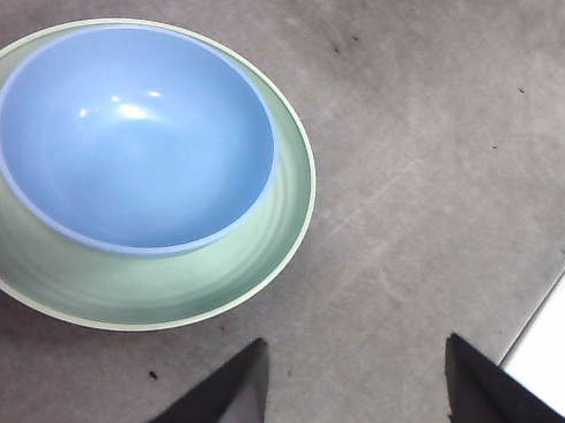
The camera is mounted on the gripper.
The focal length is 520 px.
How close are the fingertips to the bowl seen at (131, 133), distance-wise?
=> 232 mm.
